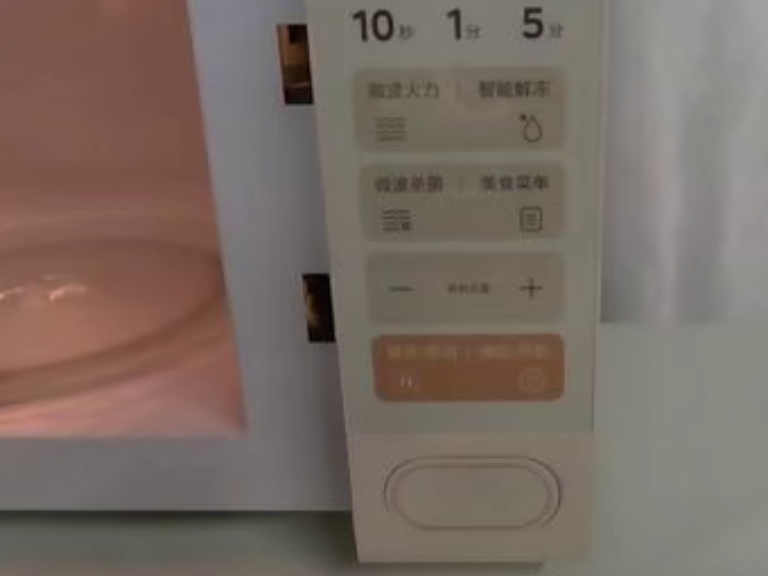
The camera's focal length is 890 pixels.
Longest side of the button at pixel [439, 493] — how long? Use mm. The length of the button at pixel [439, 493] is about 56 millimeters.
